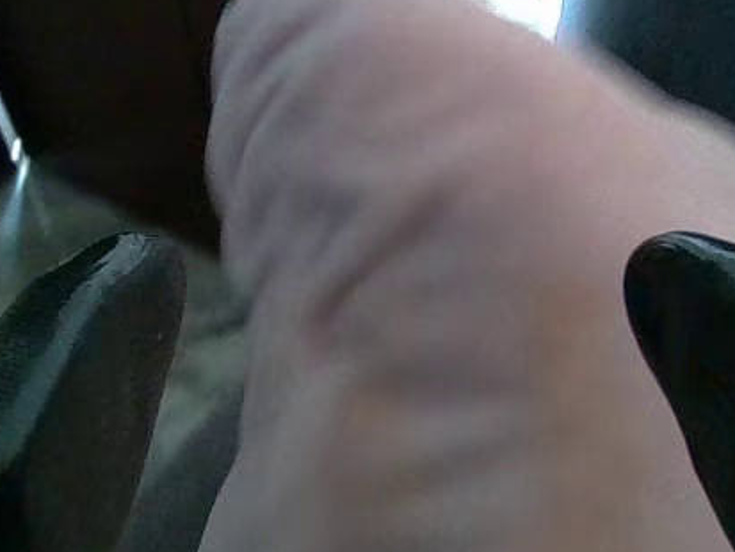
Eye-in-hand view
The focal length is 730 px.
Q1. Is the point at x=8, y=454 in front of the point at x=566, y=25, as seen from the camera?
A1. Yes.

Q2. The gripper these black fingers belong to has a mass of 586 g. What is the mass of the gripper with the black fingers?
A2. 586 g

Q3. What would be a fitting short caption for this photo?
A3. Blurry close-up between two gripper fingers

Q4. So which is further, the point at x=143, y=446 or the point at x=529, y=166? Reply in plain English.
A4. Looks like the point at x=529, y=166.

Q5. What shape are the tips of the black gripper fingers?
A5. The tips are rounded.

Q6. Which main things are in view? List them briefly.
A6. Two black gripper fingers, a blurry pinkish creased surface, a dark background

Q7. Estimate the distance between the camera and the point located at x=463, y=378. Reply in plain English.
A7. Looks like 5.3 inches.

